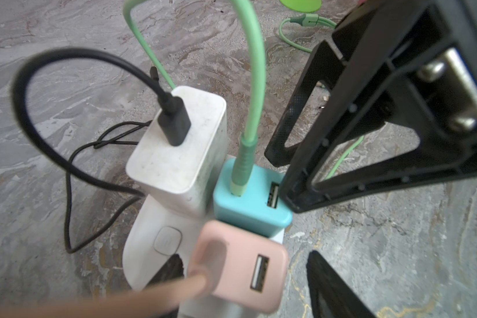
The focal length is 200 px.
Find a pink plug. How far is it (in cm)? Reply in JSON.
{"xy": [243, 261], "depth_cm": 8.3}
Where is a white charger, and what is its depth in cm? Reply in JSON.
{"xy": [175, 172], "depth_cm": 8.7}
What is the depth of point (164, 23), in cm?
26.7
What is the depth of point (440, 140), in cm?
7.2
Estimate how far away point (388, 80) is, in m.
0.065
